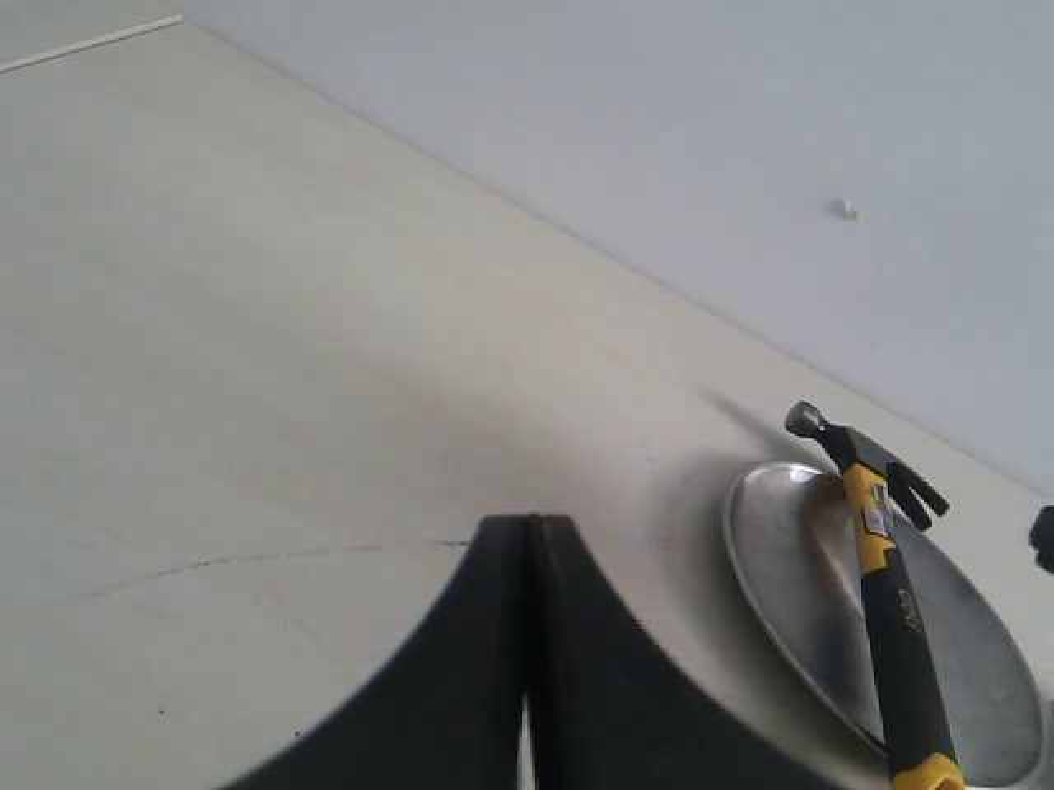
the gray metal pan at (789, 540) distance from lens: 46 cm
